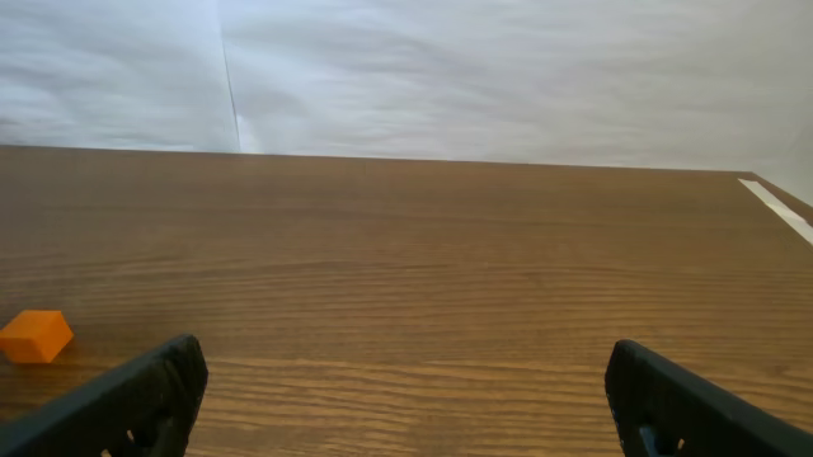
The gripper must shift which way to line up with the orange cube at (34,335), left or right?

left

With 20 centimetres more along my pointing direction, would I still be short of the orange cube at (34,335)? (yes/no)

no

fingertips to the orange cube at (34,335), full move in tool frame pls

26.0 centimetres to the left, 12.5 centimetres down, 14.1 centimetres forward

